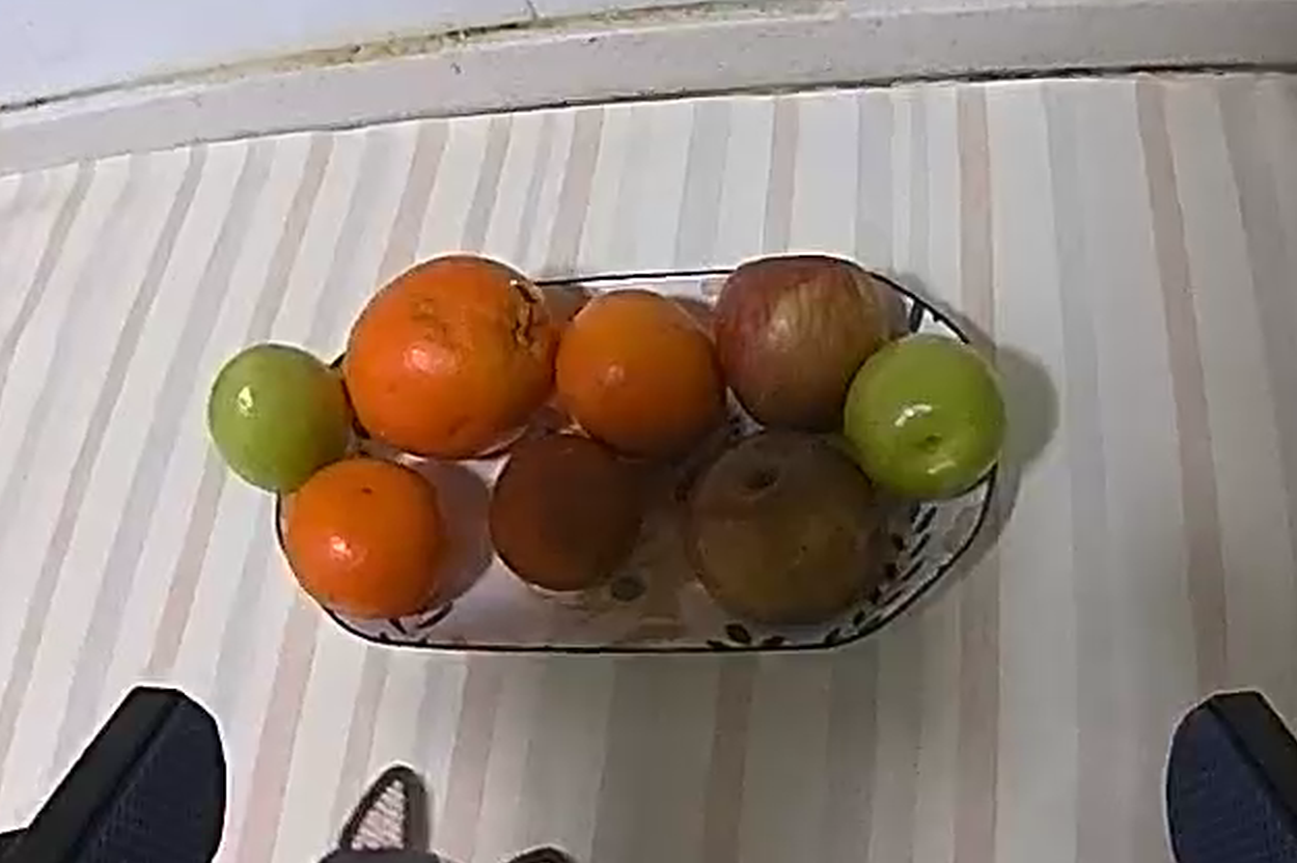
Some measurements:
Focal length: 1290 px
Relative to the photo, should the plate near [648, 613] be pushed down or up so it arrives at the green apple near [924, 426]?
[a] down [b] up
[b]
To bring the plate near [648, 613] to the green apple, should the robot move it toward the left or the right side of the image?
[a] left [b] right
[b]
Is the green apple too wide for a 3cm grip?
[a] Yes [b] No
[a]
